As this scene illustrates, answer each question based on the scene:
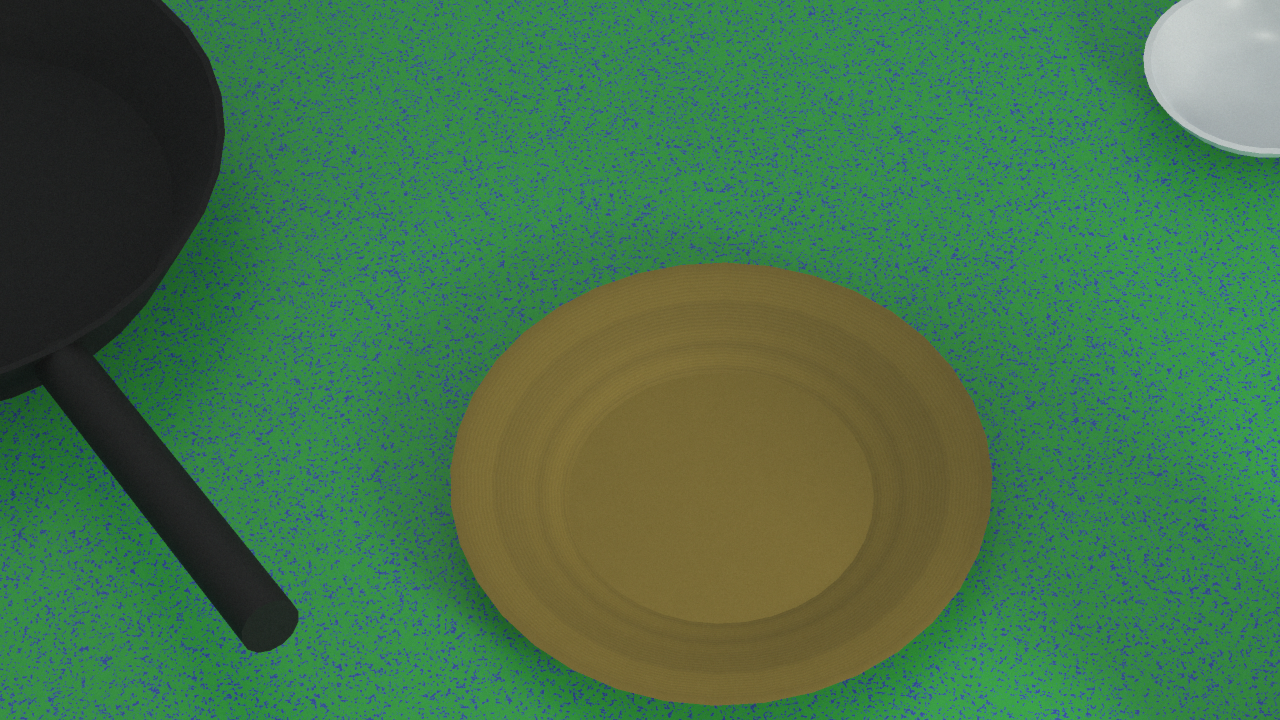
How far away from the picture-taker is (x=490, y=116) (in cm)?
122.0

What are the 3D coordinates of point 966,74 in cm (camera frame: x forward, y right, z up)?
(122.8, 13.8, 12.0)

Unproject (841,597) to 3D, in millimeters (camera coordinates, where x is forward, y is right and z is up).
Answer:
(1061, 73, -86)

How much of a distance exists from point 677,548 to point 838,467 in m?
0.071

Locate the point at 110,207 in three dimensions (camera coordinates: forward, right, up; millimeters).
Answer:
(1190, -216, 62)

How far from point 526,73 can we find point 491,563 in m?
0.261

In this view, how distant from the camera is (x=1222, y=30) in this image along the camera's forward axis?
1227 millimetres

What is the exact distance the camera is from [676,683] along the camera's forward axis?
3.379 ft

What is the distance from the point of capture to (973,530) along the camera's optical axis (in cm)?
106.4

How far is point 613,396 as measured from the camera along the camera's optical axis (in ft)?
3.682

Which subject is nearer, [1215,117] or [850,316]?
[850,316]

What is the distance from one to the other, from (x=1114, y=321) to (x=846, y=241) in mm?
112

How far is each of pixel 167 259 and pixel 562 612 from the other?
8.32 inches

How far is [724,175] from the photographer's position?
1.197 metres

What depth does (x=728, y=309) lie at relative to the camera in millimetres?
1137

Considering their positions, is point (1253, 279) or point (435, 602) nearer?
point (435, 602)

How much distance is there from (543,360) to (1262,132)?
31.7 centimetres

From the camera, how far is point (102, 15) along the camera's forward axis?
122.1 cm

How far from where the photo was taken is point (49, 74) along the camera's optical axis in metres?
1.236

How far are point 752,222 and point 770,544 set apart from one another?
0.525 ft
